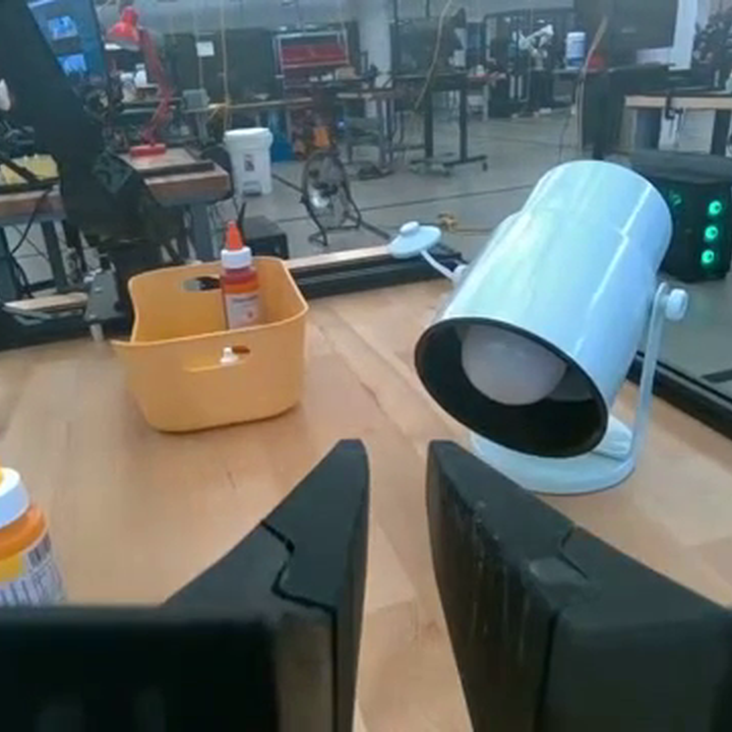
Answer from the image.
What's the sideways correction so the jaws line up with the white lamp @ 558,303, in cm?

Right 9.6 centimetres.

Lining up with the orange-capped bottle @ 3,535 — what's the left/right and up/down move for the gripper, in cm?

Left 14.3 centimetres and down 9.9 centimetres.

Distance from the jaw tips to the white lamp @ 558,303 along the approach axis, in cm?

Roughly 22.1 centimetres.

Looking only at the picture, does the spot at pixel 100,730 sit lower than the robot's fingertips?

Yes.

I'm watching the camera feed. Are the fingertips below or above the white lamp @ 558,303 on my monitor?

Below.

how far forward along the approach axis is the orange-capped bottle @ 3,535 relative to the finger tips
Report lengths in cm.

Roughly 12.2 centimetres.

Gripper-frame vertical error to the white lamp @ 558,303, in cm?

Down 3.2 centimetres.

